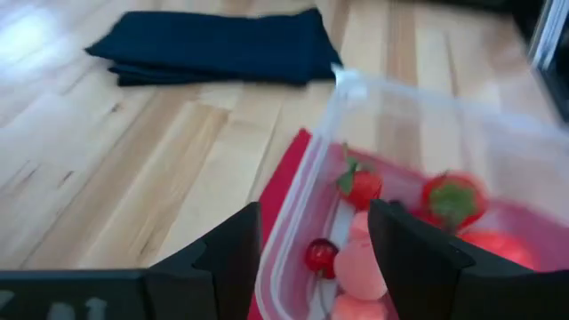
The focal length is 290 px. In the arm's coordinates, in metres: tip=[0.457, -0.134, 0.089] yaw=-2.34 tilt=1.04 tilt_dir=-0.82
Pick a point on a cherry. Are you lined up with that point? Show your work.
Cherry: pixel (321, 256)
Going straight down, the gripper lands at: (291, 282)
Error right in the image ≈ 0.016 m
Error up in the image ≈ 0.010 m
Image right, in the arm's axes = (cos(yaw), sin(yaw)) = (cos(-2.34), sin(-2.34)) = (-0.696, -0.718)
Image up, in the arm's axes = (-sin(yaw), cos(yaw)) = (0.718, -0.696)
Move = error right × image right + error up × image up = 0.016 × (-0.696, -0.718) + 0.010 × (0.718, -0.696) = (-0.004, -0.018) m
New position = tip + move = (0.457, -0.134) + (-0.004, -0.018) = (0.453, -0.152) m
Length of the move = √((-0.004)² + (-0.018)²) = 0.018 m
Lined up (within 0.02 m)? 0.018 < 0.02, so yes
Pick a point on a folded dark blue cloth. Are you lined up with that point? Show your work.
Folded dark blue cloth: pixel (213, 46)
Going straight down, the gripper lands at: (291, 282)
Error right in the image ≈ -0.085 m
Error up in the image ≈ 0.234 m
Image right, in the arm's axes = (cos(yaw), sin(yaw)) = (cos(-2.34), sin(-2.34)) = (-0.696, -0.718)
Image up, in the arm's axes = (-sin(yaw), cos(yaw)) = (0.718, -0.696)
Move = error right × image right + error up × image up = -0.085 × (-0.696, -0.718) + 0.234 × (0.718, -0.696) = (0.227, -0.102) m
New position = tip + move = (0.457, -0.134) + (0.227, -0.102) = (0.684, -0.236) m
Length of the move = √(0.227² + (-0.102)²) = 0.249 m
Lined up (within 0.02 m)? 0.249 ≥ 0.02, so no
